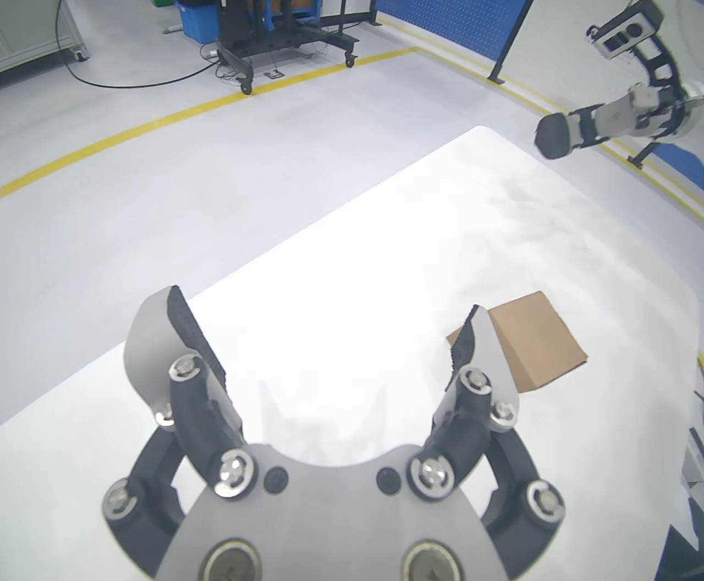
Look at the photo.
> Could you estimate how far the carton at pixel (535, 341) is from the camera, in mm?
Roughly 251 millimetres
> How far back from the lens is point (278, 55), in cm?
Roughly 199.7 centimetres
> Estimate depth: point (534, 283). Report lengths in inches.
Roughly 15.4 inches
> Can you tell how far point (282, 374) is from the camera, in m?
Roughly 0.274 metres
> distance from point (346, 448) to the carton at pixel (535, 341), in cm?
Roughly 21.2 centimetres
